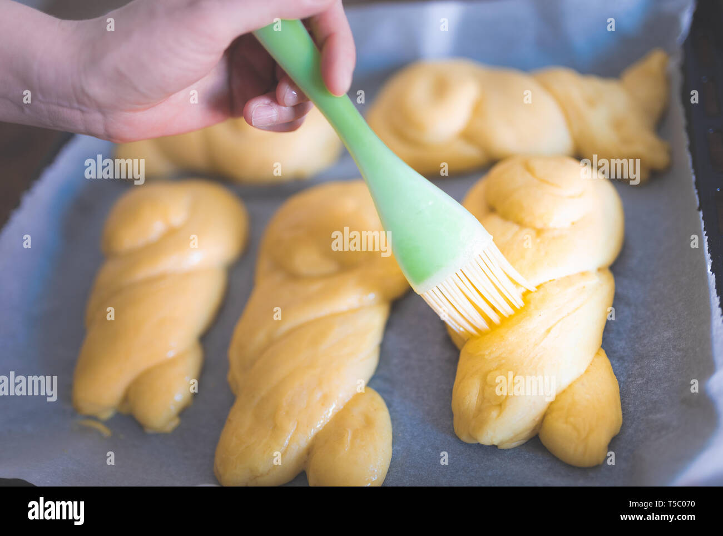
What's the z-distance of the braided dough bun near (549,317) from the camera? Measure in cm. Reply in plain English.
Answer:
Relative to the camera, the braided dough bun near (549,317) sits at a depth of 35.4 centimetres.
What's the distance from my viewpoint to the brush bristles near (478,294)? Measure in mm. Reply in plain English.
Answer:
Looking through the camera, the brush bristles near (478,294) is about 347 millimetres away.
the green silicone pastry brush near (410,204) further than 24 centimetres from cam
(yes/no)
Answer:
Yes.
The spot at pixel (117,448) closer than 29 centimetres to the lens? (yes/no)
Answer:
No.
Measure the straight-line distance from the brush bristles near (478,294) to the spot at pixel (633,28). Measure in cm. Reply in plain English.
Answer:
distance from the brush bristles near (478,294) to the spot at pixel (633,28) is roughly 25.0 centimetres
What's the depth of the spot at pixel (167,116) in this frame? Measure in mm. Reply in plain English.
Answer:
The camera sees the spot at pixel (167,116) at a depth of 399 millimetres.
